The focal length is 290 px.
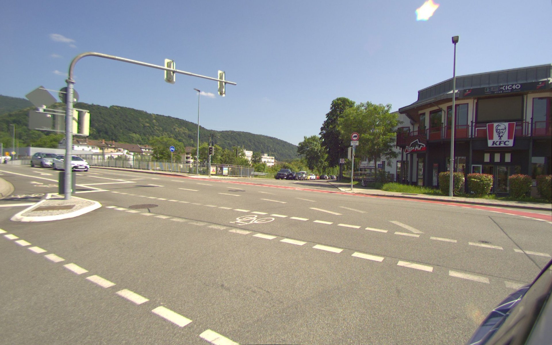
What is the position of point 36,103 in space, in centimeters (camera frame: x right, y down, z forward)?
(-775, -208, 938)

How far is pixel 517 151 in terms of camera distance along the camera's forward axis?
66.4ft

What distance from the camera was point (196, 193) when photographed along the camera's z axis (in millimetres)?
13541

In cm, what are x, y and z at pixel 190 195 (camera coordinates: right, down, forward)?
(-369, 111, 1282)

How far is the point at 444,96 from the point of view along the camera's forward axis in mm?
21658

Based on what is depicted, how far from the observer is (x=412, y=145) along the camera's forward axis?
971 inches

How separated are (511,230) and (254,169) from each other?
122ft

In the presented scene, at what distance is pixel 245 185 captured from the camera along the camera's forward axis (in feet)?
62.9

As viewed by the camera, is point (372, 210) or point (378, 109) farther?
point (378, 109)

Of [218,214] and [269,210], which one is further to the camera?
[269,210]

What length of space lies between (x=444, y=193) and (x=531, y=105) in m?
9.48

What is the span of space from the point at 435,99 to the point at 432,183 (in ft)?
22.6

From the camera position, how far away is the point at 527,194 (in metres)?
16.1

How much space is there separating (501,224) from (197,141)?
28.6 m

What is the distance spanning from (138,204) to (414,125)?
32.7 meters

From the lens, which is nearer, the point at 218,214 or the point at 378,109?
the point at 218,214

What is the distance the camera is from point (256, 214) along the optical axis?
8.24 m

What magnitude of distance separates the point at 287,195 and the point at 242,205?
421 centimetres

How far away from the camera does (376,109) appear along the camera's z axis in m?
24.3

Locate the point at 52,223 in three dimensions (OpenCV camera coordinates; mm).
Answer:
(-5130, 1226, 6662)

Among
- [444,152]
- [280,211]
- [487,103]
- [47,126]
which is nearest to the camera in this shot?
[280,211]

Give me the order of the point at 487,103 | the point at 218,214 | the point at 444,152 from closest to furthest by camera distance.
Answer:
the point at 218,214, the point at 487,103, the point at 444,152

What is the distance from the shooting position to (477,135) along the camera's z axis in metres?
20.2
